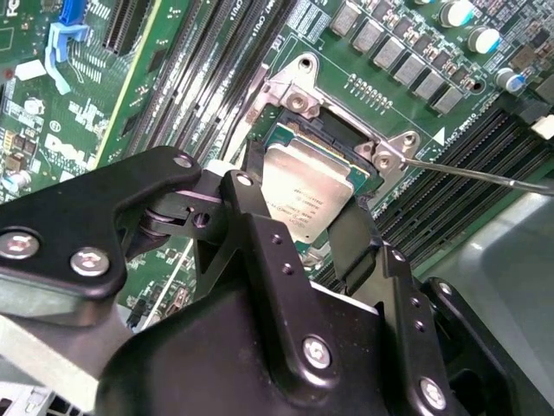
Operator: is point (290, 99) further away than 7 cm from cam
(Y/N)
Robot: Y
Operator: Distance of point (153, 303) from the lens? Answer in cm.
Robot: around 22.3 cm
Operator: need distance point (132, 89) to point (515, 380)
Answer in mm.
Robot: around 144 mm
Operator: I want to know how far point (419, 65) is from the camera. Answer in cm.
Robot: around 12.8 cm
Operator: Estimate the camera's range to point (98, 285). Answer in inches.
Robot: around 2.3 in
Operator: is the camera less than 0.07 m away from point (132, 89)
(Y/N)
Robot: N
